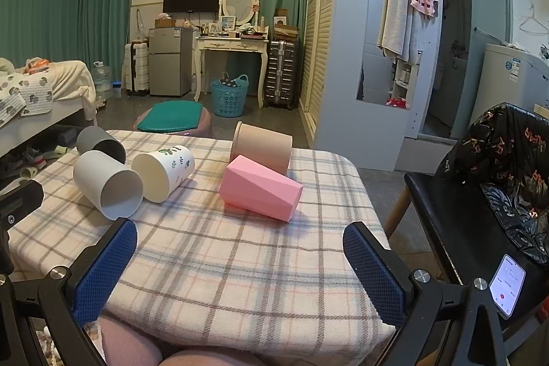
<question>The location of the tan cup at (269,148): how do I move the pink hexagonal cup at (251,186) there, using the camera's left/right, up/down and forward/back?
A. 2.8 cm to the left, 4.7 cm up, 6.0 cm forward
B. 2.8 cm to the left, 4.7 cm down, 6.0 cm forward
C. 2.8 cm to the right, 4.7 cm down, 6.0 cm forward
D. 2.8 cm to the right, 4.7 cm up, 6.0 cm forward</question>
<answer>D</answer>
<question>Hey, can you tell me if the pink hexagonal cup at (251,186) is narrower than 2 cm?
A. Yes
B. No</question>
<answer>B</answer>
